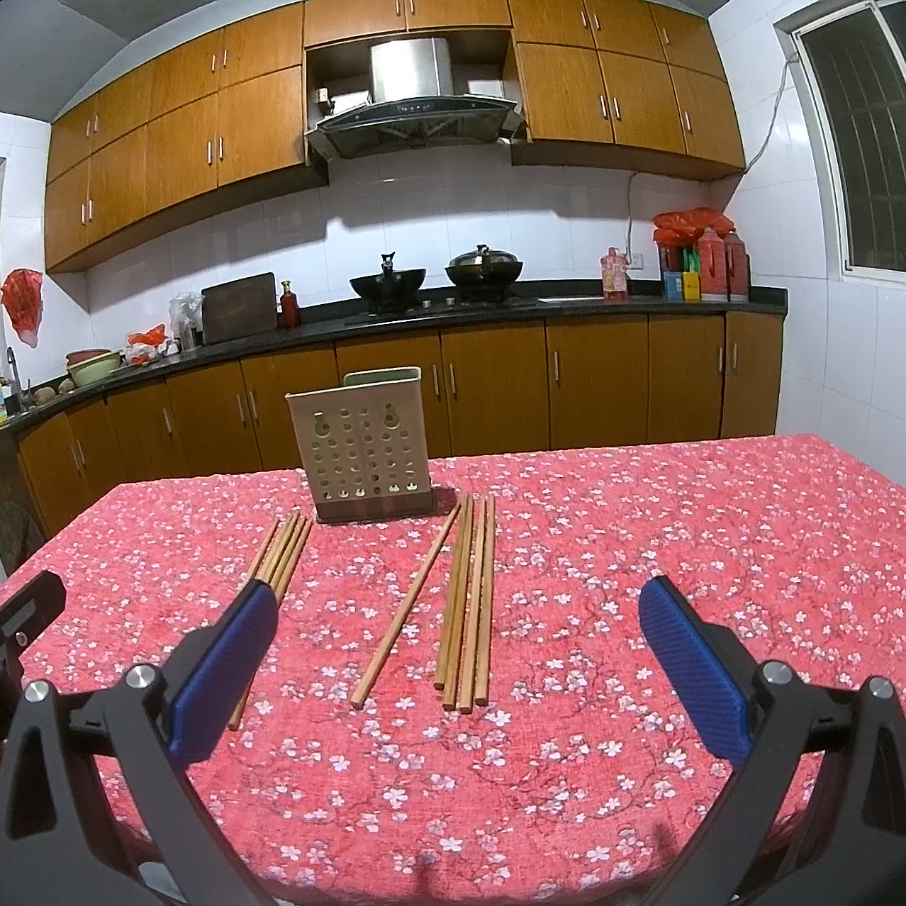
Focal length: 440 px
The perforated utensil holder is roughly 130 millimeters across.
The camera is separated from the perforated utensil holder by 423 millimeters.
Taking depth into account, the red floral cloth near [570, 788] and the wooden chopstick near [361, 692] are 138 millimeters apart.
